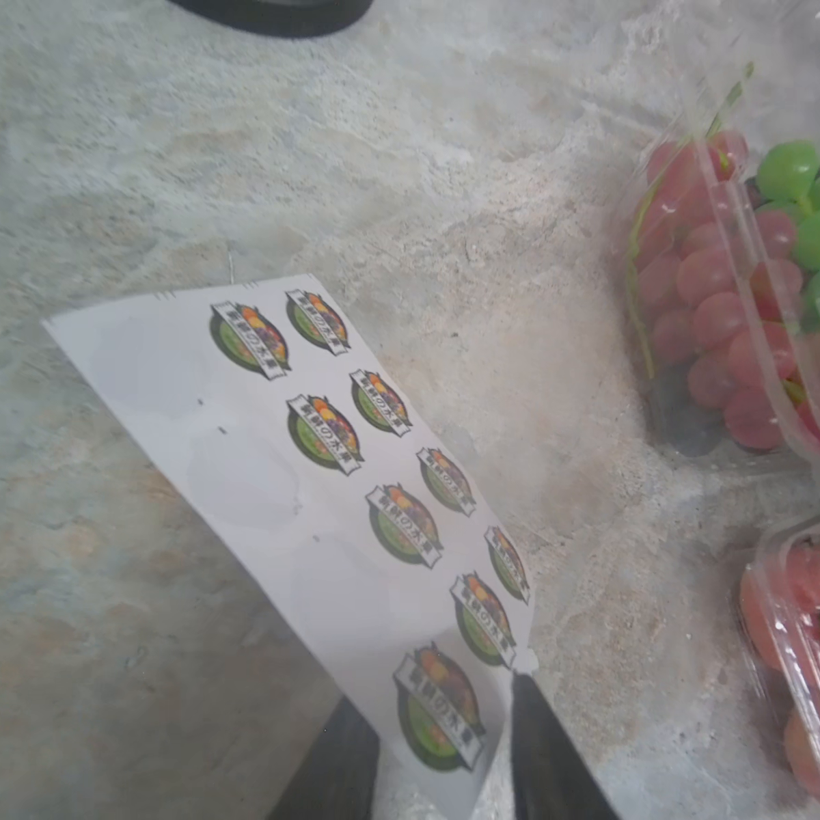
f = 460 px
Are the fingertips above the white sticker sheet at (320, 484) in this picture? no
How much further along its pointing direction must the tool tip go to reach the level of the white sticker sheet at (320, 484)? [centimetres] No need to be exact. about 2 centimetres
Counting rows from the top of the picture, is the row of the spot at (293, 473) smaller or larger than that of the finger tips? smaller
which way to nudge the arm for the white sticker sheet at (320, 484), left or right left
